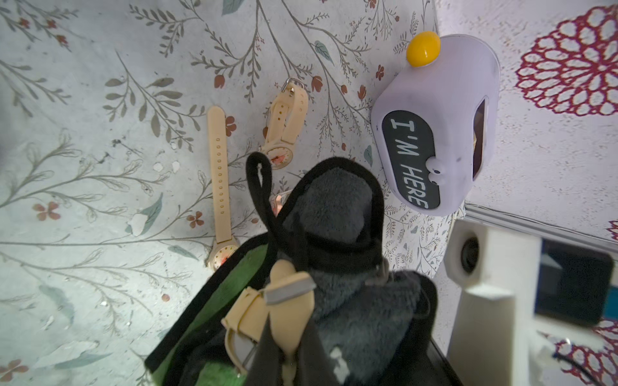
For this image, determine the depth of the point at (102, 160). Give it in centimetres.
13.8 cm

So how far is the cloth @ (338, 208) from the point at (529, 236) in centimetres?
8.5 cm

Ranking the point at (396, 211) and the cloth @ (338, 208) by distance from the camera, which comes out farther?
The point at (396, 211)

